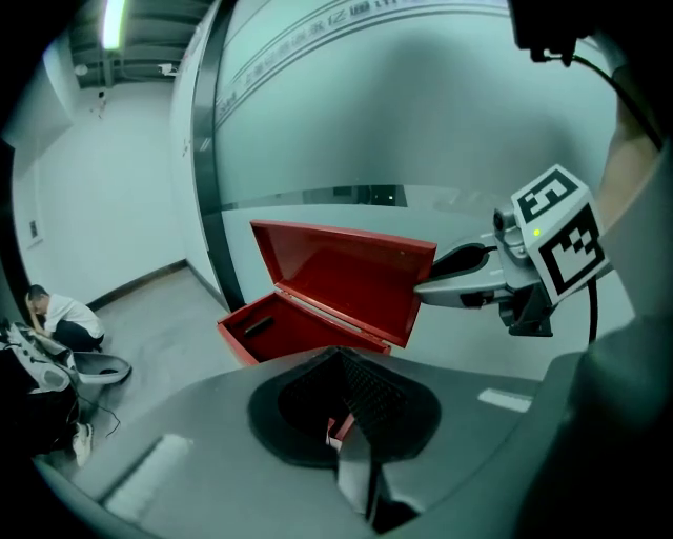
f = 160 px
**How much depth separates the spot at [414, 139] from the spot at [212, 259]?
A. 47 inches
B. 23 inches**
B

**How far away does the spot at [468, 323] sit from the point where this was shot?
A. 18 inches
B. 13 inches**
B

**Find the real distance, not the image one, between the spot at [414, 139] and the spot at [190, 256].
A. 95 inches
B. 48 inches
C. 188 inches**
A

**Which one is farther, camera-wise: the spot at [389, 166] or the spot at [219, 163]?
A. the spot at [389, 166]
B. the spot at [219, 163]**
B

**what depth is the spot at [190, 256] at
A. 62 inches
B. 31 inches
C. 44 inches
D. 22 inches**
A

**Can you tell how far the spot at [332, 197] is from the camera?
A. 8 inches
B. 16 inches**
B

**How long would a straight line from the spot at [468, 323] to the spot at [332, 197] be?
A. 33 inches
B. 11 inches
C. 19 inches
D. 58 inches**
C

**Now find how far the spot at [219, 163] is from the spot at [389, 166].
A. 35 inches
B. 71 inches**
A

